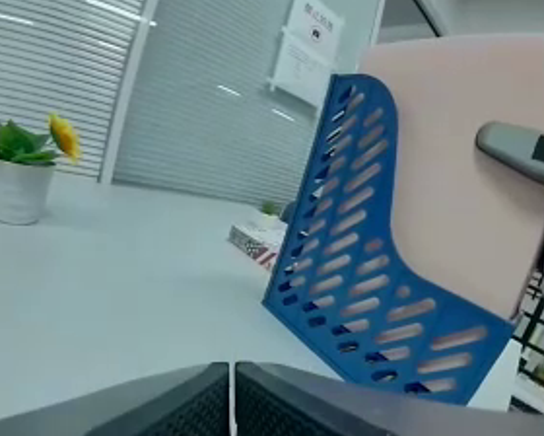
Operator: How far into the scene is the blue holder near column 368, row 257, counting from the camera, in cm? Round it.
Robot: 28
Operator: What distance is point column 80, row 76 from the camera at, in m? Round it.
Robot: 0.66
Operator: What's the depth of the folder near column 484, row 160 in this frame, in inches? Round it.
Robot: 8
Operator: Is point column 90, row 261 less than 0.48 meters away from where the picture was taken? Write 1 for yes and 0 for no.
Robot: 1
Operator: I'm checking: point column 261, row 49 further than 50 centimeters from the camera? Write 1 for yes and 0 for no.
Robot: 1
